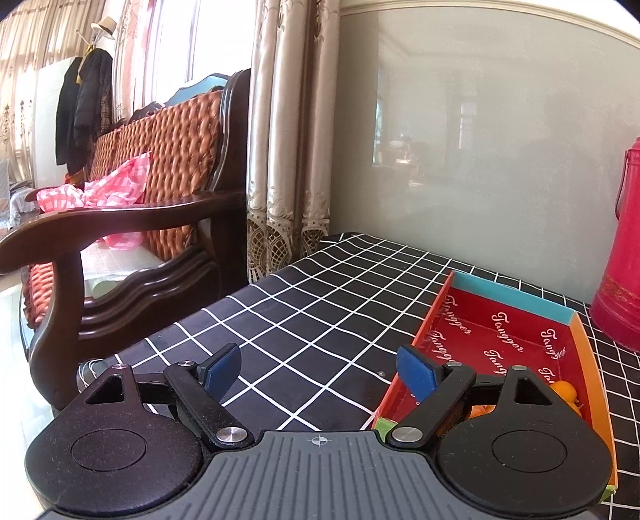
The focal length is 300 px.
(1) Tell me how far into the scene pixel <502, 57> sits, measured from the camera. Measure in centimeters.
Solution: 34.9
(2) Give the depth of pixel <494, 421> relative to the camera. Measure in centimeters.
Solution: 6.0
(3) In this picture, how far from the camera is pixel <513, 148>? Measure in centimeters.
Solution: 40.6
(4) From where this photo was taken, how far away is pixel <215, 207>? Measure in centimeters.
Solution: 59.8
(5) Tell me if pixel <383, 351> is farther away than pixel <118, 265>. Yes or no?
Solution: No
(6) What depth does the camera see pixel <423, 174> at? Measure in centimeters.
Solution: 52.3
